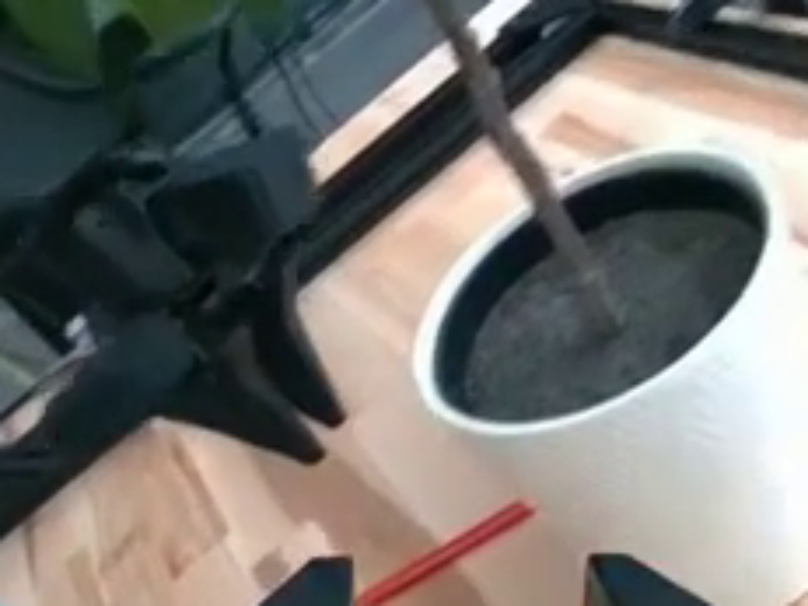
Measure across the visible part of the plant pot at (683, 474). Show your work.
Real size ≈ 11.3 cm
Edge pixels: (550, 517), (792, 254)
Apparent size = sqrt((792 - 550)^2 + (517 - 254)^2) = 357 px
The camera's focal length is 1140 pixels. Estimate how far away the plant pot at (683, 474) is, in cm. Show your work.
Depth = focal length * real size / apparent size = 1140 * 11.3 / 357 = 36.1 cm
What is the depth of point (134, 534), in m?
0.710
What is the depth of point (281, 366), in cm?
49.6
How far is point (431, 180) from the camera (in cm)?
81.0
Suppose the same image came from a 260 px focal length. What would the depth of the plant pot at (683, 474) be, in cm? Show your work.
Depth = focal length * real size / apparent size = 260 * 11.3 / 357 = 8.2 cm
